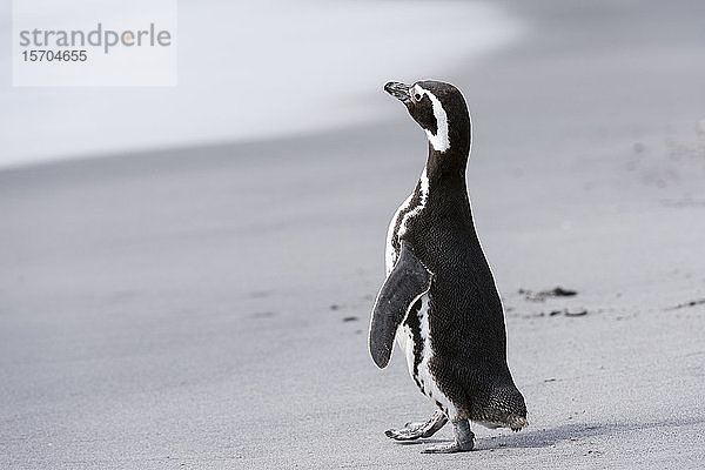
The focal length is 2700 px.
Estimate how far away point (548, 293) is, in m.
11.492
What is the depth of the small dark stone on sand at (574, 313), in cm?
1057.8
